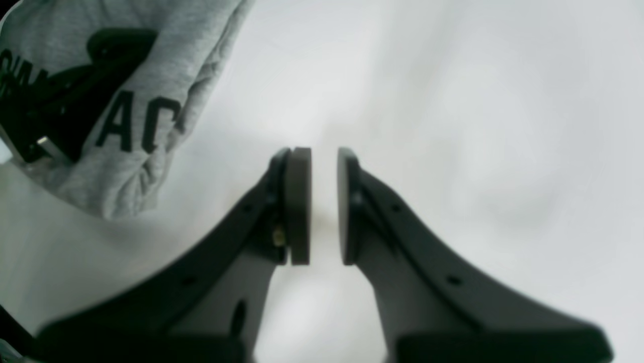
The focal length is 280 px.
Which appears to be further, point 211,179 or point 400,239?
point 211,179

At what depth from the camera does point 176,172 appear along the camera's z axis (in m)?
0.20

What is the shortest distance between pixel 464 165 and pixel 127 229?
0.787ft

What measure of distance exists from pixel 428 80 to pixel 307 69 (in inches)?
3.33

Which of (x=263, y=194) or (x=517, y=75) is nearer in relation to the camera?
(x=263, y=194)

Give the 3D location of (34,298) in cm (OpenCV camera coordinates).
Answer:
(-21.9, 8.9, 20.5)

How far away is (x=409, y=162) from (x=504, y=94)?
0.252 feet

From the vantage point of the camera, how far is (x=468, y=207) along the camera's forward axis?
17.7 centimetres

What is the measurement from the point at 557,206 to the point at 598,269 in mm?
45

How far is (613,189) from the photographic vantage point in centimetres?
17.1

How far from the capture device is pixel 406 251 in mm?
65

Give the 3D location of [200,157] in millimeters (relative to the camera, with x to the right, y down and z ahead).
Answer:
(-87, -17, 197)

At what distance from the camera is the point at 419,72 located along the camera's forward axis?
7.43 inches

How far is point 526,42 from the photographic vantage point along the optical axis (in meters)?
0.18

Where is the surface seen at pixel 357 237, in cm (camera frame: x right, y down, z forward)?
(1.2, 1.9, 9.4)

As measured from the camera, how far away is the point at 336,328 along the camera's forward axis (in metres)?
0.18

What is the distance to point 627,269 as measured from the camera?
6.59 inches

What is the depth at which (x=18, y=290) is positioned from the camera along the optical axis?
0.21 meters

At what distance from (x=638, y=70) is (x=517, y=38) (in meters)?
0.08

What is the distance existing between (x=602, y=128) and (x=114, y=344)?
0.26 m
